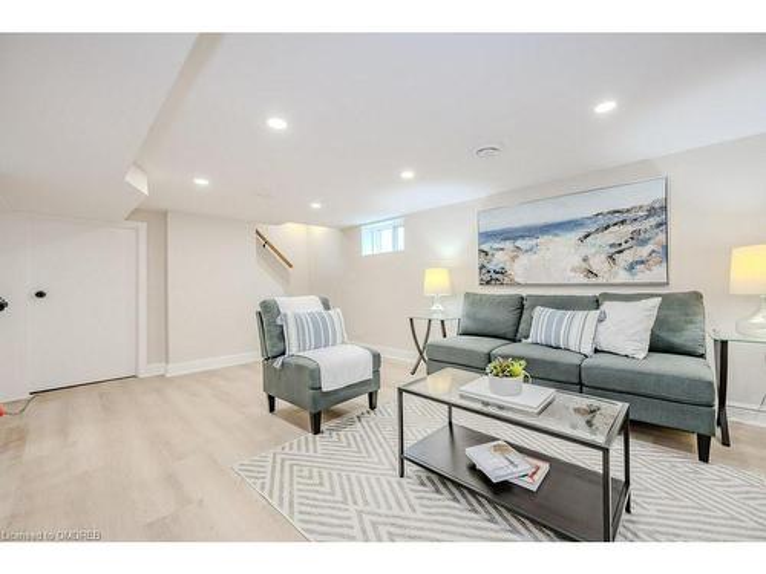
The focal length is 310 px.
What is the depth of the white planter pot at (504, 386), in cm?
154.4
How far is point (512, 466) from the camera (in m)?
1.447
